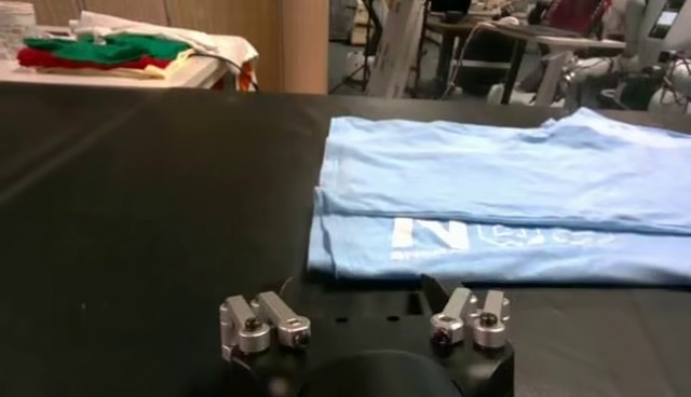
the white lettering seen at (x=436, y=230) depth value - 28.5 cm
the spot at (x=455, y=218) depth estimate - 29.9 cm
the spot at (x=154, y=241) observed depth - 26.3 cm
